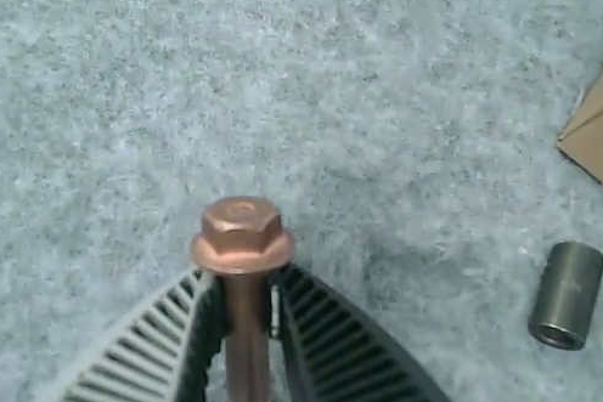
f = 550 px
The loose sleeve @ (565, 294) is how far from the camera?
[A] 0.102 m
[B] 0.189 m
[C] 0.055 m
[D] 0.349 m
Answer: B
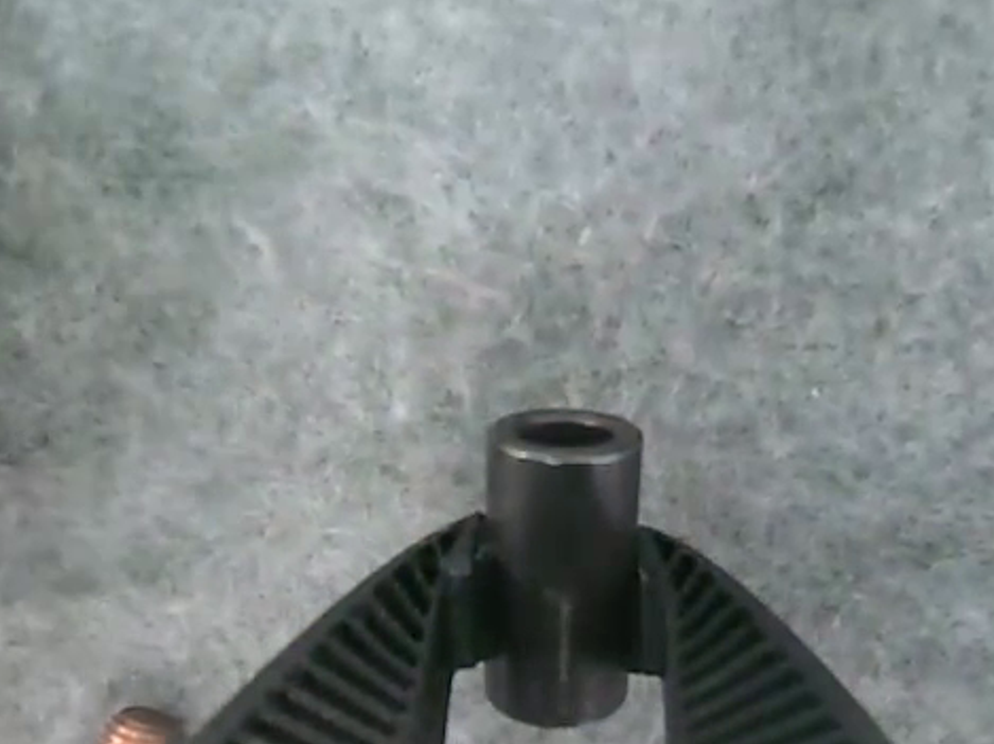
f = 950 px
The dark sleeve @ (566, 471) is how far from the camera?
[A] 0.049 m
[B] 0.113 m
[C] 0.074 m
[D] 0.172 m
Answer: B
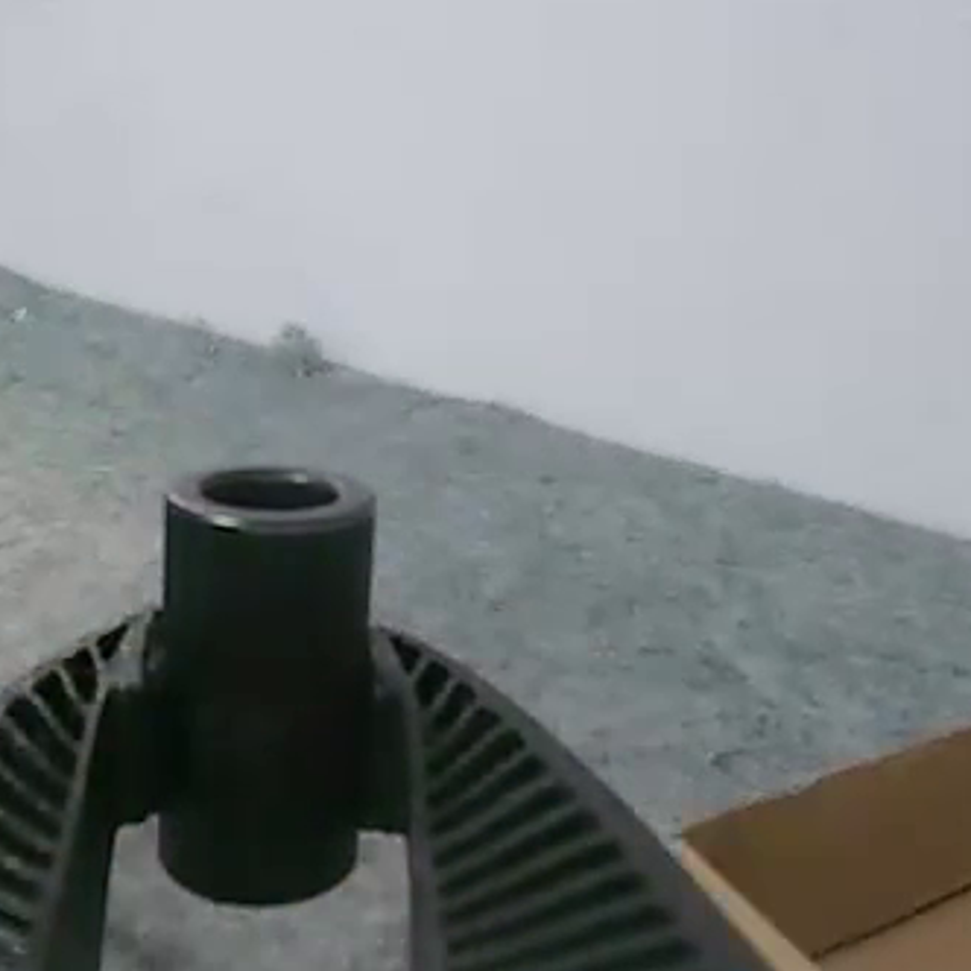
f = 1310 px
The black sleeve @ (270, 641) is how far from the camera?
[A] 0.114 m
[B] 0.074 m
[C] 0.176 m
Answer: A
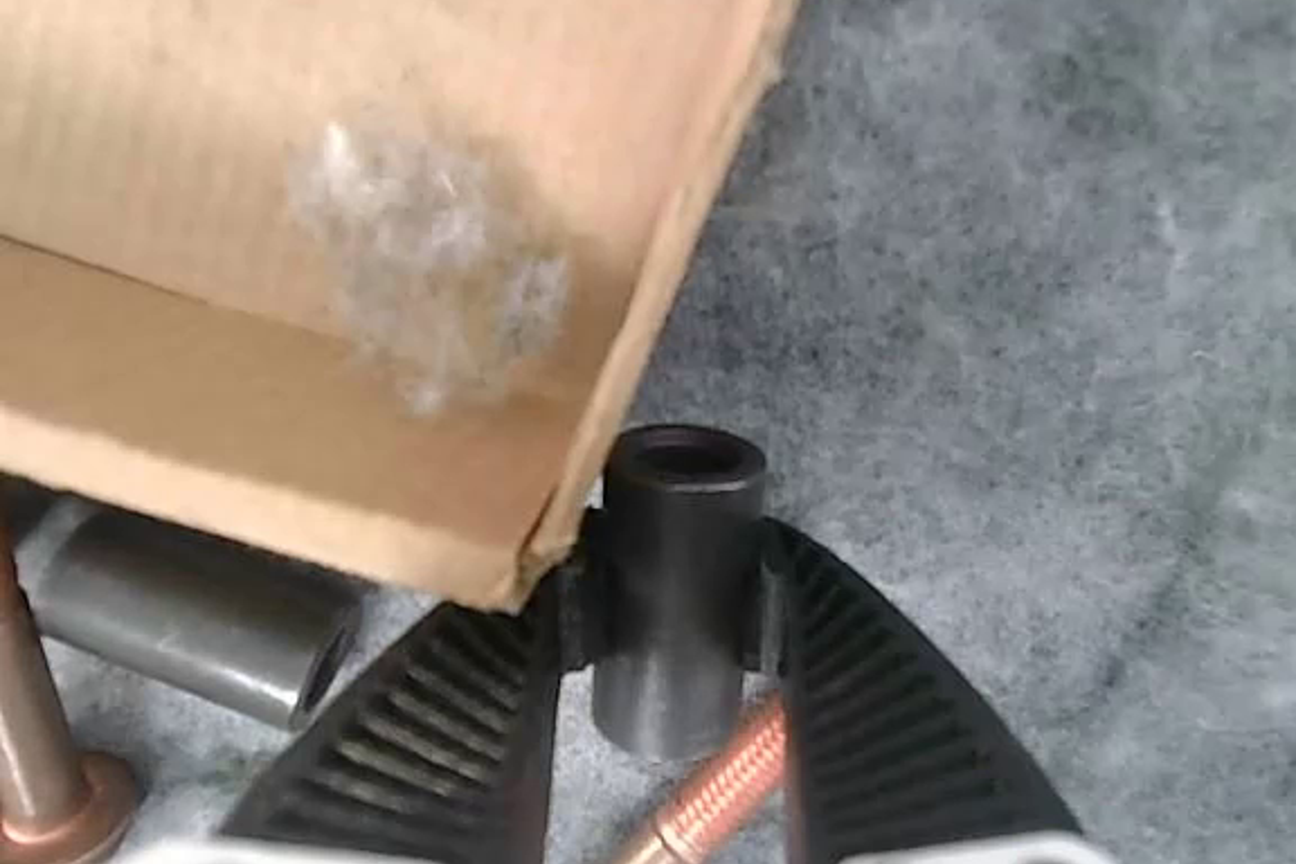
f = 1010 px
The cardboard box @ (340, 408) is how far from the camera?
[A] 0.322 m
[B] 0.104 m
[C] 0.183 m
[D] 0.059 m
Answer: B
